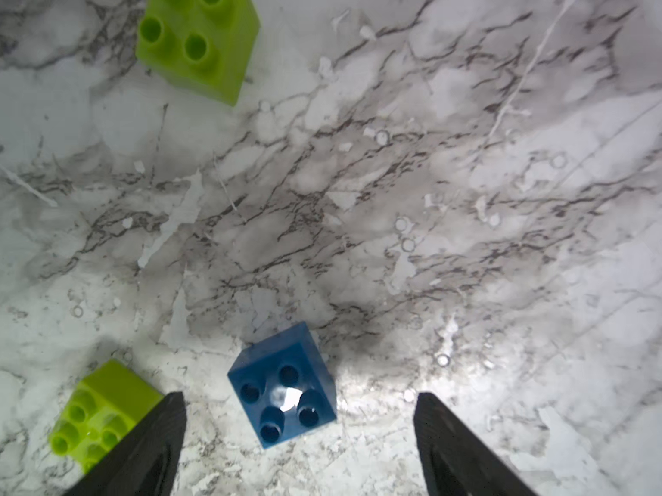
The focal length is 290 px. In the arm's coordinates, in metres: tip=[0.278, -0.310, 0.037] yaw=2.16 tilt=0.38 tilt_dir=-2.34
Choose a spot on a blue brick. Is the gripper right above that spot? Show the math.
Blue brick: pixel (281, 384)
Spot straight below the gripper: (295, 397)
Gap right in the image ≈ -0.005 m
Gap up in the image ≈ 0.005 m
Image right, in the arm's axes = (cos(yaw), sin(yaw)) = (cos(2.16), sin(2.16)) = (-0.556, 0.831)
Image up, in the arm's axes = (-sin(yaw), cos(yaw)) = (-0.831, -0.556)
Move = gap right · image right + gap up · image up = -0.005 · (-0.556, 0.831) + 0.005 · (-0.831, -0.556) = (-0.001, -0.007) m
Goal = tip + move = (0.278, -0.310) + (-0.001, -0.007) = (0.277, -0.317) m
Length of the move = √((-0.001)² + (-0.007)²) = 0.007 m
Lined up (within 0.02 m)? 0.007 < 0.02, so yes
